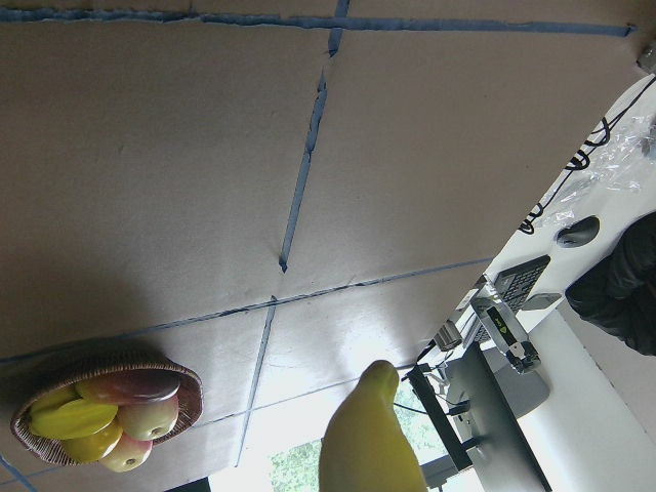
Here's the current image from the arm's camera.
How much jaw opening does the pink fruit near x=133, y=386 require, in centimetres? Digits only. 4.1
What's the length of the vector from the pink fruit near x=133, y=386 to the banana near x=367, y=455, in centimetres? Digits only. 50.2
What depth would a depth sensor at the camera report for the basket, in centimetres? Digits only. 64.8
